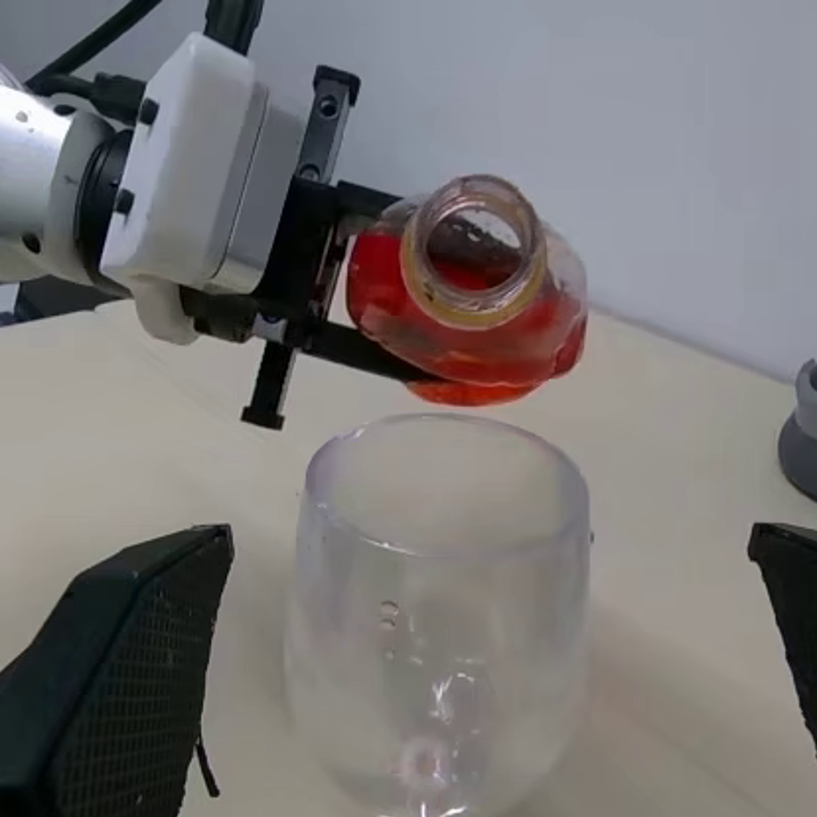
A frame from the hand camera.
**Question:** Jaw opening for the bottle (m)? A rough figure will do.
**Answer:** Approximately 0.05 meters

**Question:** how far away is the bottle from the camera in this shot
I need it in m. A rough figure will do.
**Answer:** Approximately 0.18 meters

